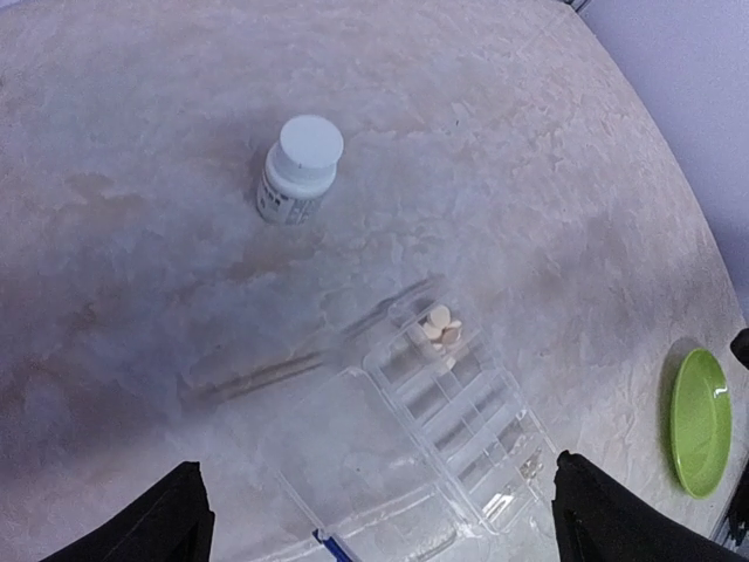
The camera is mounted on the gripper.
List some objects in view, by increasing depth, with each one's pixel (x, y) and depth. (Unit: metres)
- white pill bottle: [300, 168]; 0.167 m
- clear plastic pill organizer: [428, 444]; 0.209 m
- white pill: [432, 333]; 0.227 m
- white pill: [439, 317]; 0.227 m
- white pill: [449, 336]; 0.233 m
- green plate: [701, 408]; 0.314 m

